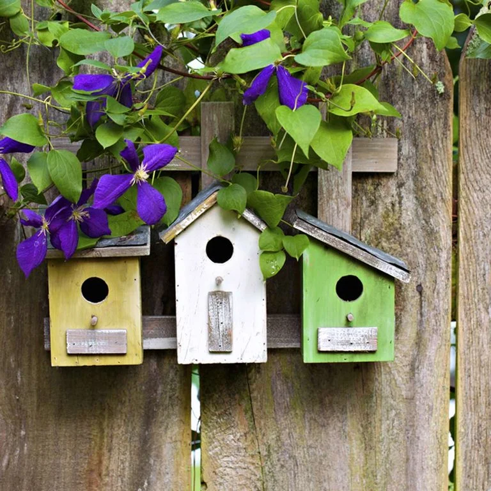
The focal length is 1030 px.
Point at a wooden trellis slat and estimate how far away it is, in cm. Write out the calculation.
Pixel: (264, 151)
Opposite edges: (55, 144), (395, 156)
Span in pixels = √((395 - 55)² + (156 - 144)²) = 340 px
True span ≈ 34.4 cm
Distance from the camera = focal length · true span / span in pixels = 1030 · 34.4 / 340 = 104.2 cm
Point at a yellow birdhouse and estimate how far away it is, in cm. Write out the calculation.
Pixel: (97, 303)
Opposite edges: (83, 364), (114, 239)
Span in pixels = √((114 - 83)² + (364 - 239)²) = 129 px
True span ≈ 12.3 cm
Distance from the camera = focal length · true span / span in pixels = 1030 · 12.3 / 129 = 98.2 cm
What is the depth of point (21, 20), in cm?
102.1
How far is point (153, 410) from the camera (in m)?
1.08
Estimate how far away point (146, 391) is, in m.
1.08
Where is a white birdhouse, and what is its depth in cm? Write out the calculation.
Pixel: (217, 284)
Opposite edges: (208, 188), (226, 362)
Span in pixels = √((226 - 208)² + (362 - 188)²) = 175 px
True span ≈ 16.7 cm
Distance from the camera = focal length · true span / span in pixels = 1030 · 16.7 / 175 = 98.3 cm
